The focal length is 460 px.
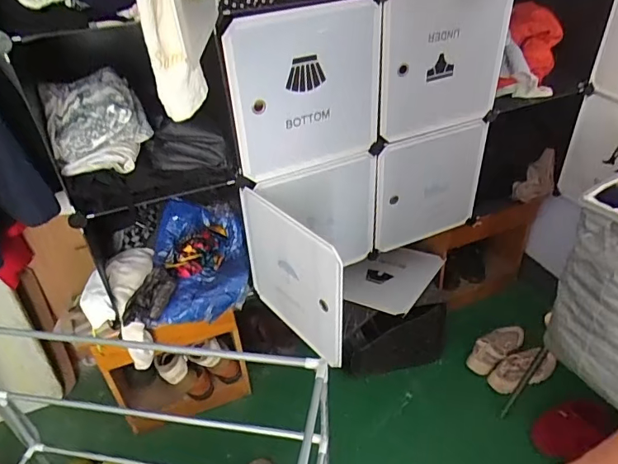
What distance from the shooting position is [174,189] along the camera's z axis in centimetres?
108.8

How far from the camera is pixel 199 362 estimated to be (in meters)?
1.52

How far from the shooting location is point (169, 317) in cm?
116.9

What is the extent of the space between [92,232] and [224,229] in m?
0.37

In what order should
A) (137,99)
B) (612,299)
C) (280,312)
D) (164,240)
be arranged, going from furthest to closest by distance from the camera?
(164,240) → (280,312) → (137,99) → (612,299)

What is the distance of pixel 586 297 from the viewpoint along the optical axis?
1.04 m

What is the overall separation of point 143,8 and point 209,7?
295 millimetres

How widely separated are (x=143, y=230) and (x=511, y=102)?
1.12 metres

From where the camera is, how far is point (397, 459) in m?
1.50

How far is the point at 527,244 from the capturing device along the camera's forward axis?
1.88 metres

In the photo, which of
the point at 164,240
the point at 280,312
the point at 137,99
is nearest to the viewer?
the point at 137,99

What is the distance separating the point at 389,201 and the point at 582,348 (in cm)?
60.5

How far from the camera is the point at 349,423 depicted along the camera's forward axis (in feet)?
4.98

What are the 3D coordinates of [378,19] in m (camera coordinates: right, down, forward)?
(0.152, -0.465, 1.014)

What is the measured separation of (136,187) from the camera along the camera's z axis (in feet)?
3.46

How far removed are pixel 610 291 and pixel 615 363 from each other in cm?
17.7

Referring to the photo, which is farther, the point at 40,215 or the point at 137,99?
the point at 40,215

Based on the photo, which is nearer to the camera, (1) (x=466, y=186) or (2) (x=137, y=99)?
(2) (x=137, y=99)

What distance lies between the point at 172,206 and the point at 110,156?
14.35 inches

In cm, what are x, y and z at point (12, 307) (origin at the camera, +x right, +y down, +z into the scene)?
(-98.0, 25.0, 153.2)

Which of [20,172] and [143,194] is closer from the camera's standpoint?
[143,194]

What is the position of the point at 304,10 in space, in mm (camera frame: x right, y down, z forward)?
(-8, -458, 959)

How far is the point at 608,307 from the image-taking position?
38.70 inches
